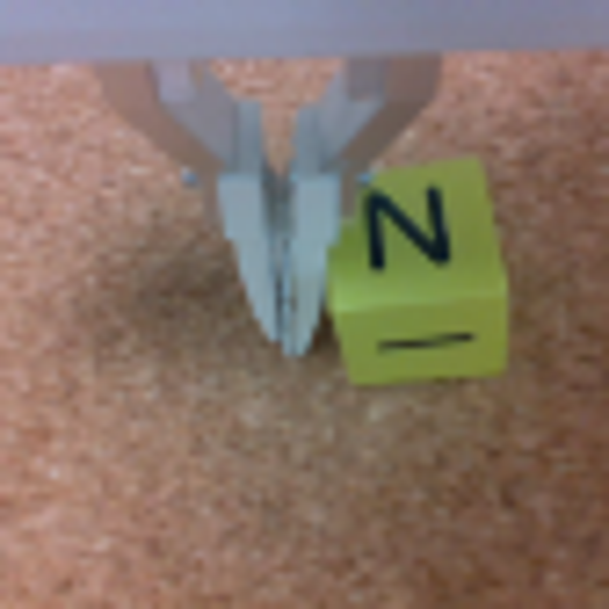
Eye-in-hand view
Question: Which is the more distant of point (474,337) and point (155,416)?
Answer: point (155,416)

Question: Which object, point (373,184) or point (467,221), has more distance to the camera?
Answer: point (373,184)

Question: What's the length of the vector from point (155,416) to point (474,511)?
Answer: roughly 8 centimetres

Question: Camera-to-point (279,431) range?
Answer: roughly 17 centimetres

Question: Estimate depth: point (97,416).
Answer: roughly 18 centimetres

